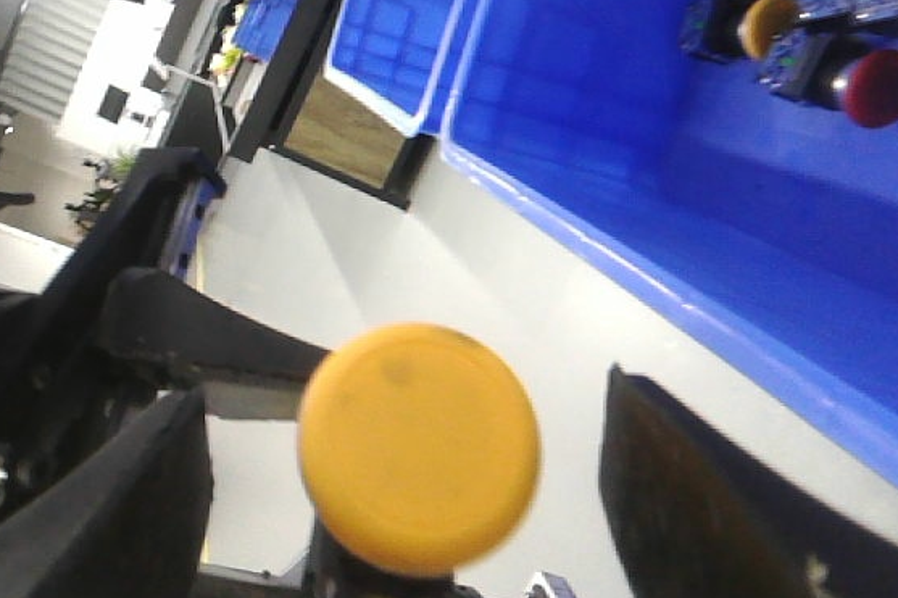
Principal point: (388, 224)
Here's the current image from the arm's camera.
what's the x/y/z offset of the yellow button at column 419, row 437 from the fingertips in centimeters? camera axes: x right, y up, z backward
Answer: [0.2, -0.1, -0.5]
